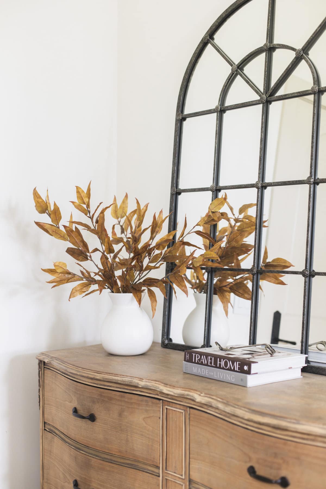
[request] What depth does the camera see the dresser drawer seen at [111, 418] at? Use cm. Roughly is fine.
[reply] I'd estimate 178 cm.
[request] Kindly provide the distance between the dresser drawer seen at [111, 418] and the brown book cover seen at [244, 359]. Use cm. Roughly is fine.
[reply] I get 39 cm.
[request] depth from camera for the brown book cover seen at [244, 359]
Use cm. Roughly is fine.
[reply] 168 cm or so.
